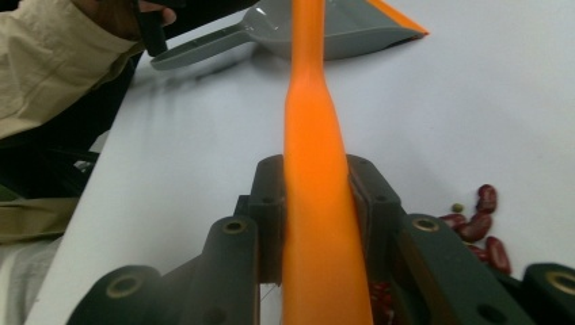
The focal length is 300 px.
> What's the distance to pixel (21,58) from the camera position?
29.8 cm
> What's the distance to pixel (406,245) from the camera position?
6.5 cm
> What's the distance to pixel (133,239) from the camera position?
19.6 cm
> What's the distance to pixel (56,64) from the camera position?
31.0 cm
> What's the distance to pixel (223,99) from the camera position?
28.5 cm
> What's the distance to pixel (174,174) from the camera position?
23.0 cm
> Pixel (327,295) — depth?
6.8 cm
